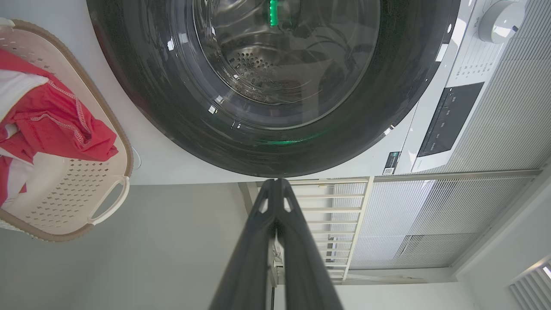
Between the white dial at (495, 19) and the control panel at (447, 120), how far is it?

15.7 cm

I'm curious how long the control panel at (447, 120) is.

13.2 cm

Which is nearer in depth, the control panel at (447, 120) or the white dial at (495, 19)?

the white dial

